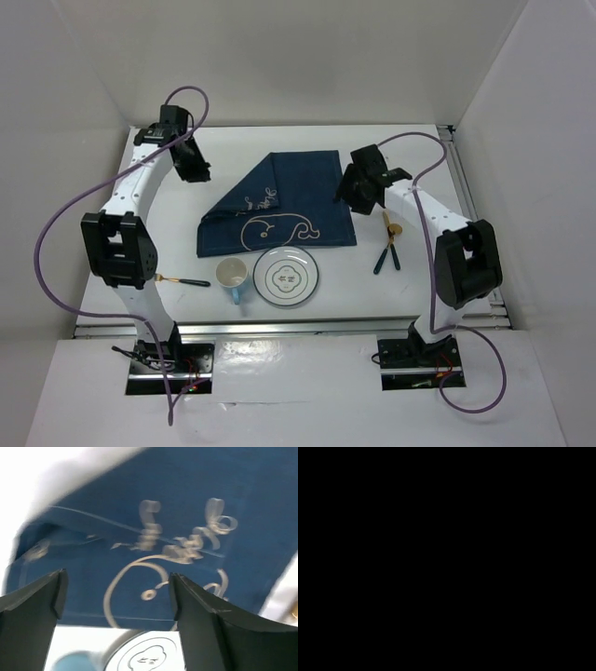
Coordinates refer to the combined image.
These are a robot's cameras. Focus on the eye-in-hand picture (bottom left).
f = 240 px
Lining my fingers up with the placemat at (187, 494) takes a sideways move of 7.9 cm to the right.
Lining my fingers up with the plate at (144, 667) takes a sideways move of 4.0 cm to the right.
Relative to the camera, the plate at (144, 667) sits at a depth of 44.2 cm.
